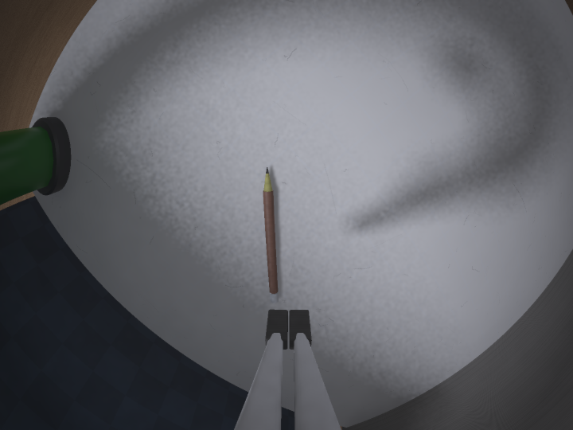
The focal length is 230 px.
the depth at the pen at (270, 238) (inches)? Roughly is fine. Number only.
7

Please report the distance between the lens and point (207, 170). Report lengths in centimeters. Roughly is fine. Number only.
17

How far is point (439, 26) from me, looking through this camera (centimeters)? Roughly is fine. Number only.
12

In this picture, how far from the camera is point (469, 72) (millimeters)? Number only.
136

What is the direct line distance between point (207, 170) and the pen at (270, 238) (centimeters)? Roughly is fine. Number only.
7

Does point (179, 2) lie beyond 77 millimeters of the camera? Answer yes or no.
yes

